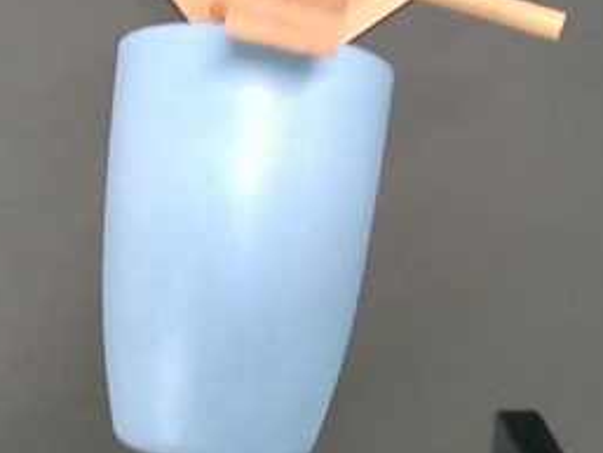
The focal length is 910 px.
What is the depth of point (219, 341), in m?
0.22
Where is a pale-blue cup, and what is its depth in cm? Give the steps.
Location: (245, 165)
Opposite edges: (105, 230), (365, 267)
Apparent span = √((365 − 105)² + (267 − 230)²) = 263 px
Actual span ≈ 6.9 cm
Distance = focal length × actual span / apparent span = 910 × 6.9 / 263 = 23.9 cm
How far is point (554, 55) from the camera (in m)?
0.55
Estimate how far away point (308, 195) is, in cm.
22.2
